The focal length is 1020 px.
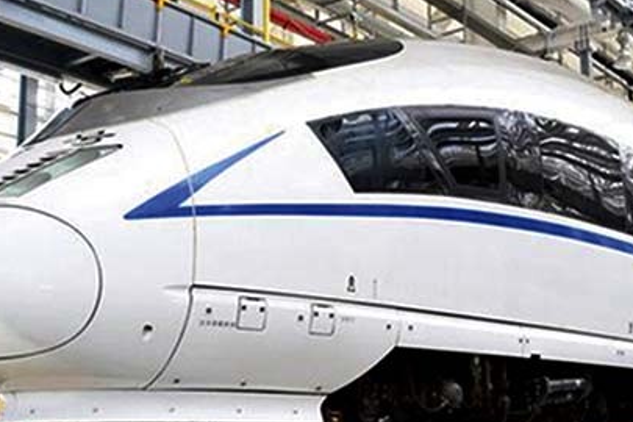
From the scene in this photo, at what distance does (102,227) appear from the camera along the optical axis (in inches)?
149

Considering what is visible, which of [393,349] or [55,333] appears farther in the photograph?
[393,349]

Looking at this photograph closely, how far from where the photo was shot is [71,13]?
658 cm

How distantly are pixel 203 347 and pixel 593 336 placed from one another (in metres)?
2.41

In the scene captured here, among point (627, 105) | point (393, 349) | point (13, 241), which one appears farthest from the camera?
point (627, 105)

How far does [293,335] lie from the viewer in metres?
4.16

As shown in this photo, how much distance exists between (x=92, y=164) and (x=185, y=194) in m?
0.34

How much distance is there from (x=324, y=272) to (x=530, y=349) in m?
1.36

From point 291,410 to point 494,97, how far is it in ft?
6.44

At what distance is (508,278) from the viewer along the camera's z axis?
4953 millimetres

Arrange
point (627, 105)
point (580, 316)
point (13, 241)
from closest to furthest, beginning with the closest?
point (13, 241) → point (580, 316) → point (627, 105)

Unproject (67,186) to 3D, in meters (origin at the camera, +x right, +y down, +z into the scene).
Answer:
(-0.88, -0.08, 3.86)

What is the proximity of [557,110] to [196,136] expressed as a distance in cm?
233

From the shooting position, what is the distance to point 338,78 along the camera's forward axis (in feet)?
15.4

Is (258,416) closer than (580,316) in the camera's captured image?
Yes

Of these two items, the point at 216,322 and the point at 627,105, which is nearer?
the point at 216,322

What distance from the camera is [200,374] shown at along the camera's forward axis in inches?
161

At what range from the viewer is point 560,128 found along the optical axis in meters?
5.57

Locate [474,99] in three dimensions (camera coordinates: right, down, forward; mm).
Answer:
(793, -560, 5111)

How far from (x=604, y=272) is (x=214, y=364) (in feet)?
8.21

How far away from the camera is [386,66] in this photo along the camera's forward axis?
16.2ft

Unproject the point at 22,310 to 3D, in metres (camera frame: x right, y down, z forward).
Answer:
(-1.00, 0.35, 3.68)

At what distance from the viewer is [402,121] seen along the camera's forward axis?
4.75 metres
